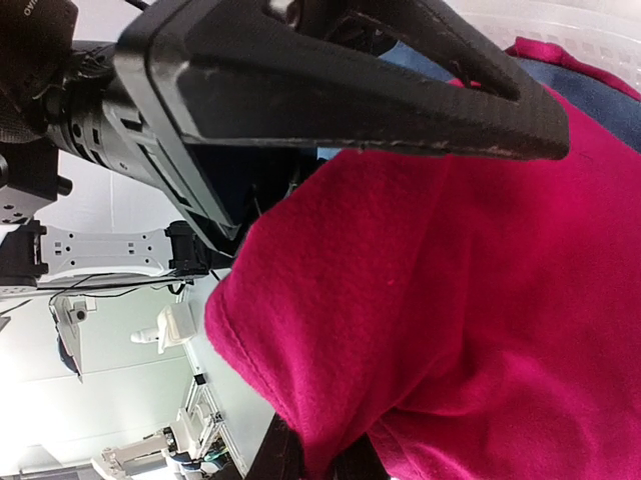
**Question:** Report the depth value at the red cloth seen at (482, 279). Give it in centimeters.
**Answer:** 13.1

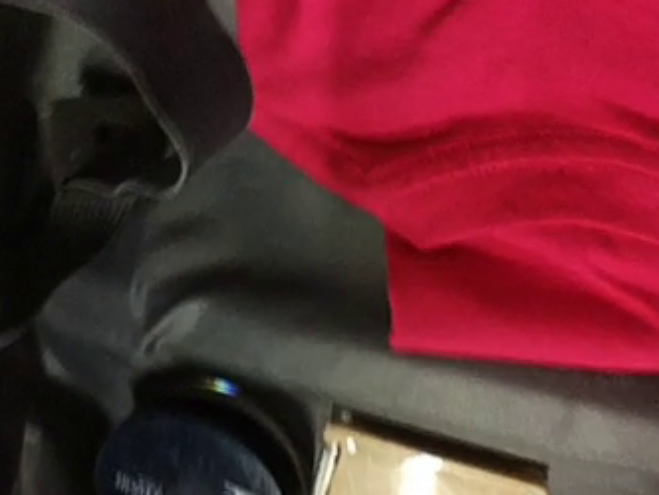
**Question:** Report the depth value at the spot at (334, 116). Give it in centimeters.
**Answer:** 16.8

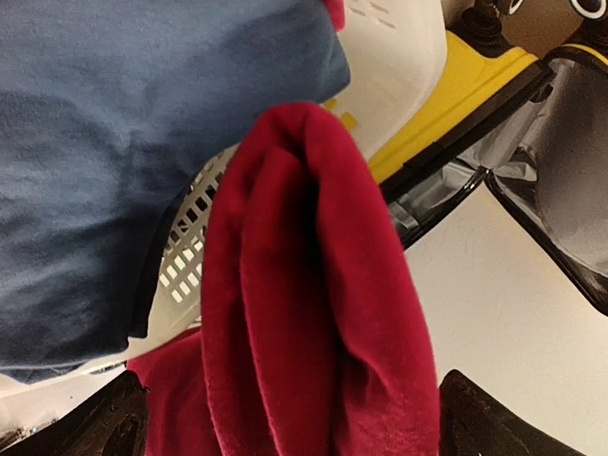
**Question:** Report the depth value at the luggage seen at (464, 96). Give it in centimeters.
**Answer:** 24.7

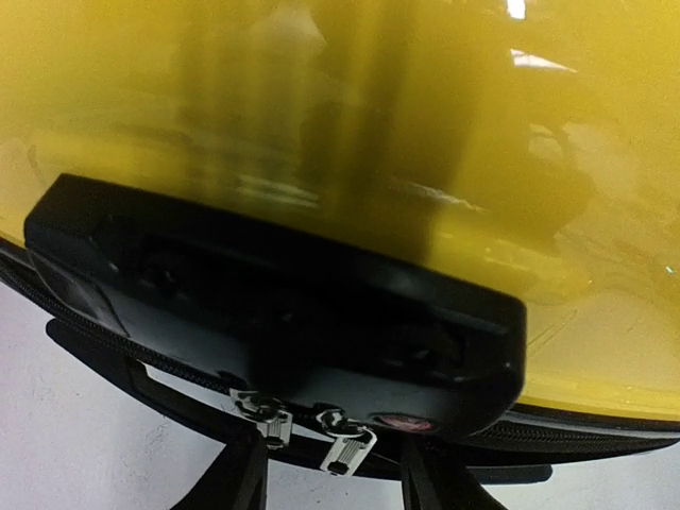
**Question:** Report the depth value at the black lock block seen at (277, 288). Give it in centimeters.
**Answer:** 4.3

